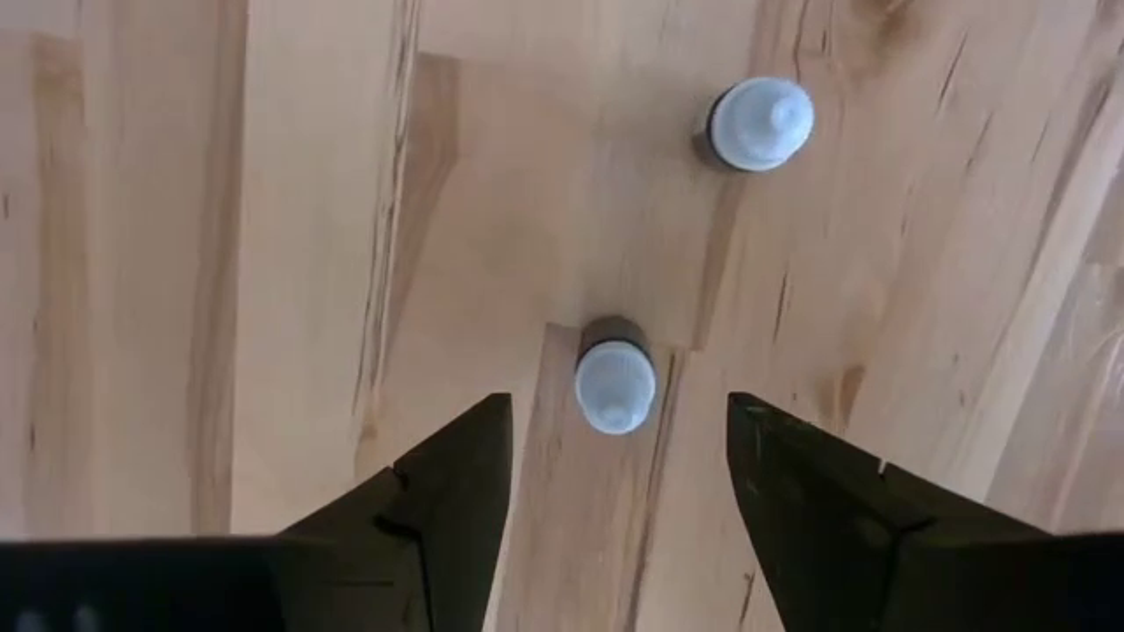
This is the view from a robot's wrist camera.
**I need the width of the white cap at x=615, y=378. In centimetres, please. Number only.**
1.8

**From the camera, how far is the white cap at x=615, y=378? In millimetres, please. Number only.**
127

